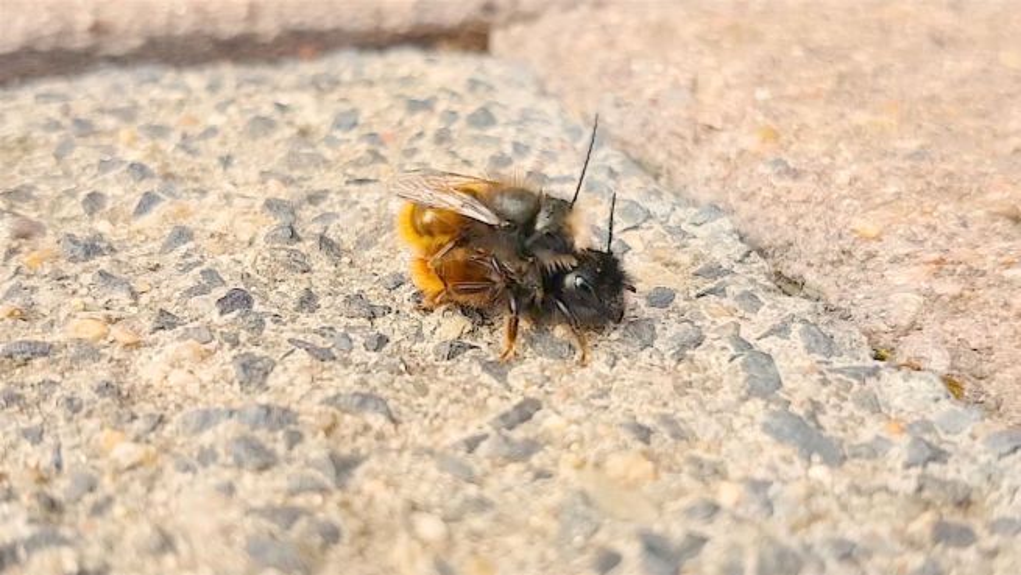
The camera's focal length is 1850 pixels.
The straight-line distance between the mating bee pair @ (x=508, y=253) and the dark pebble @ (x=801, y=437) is 0.02 meters.
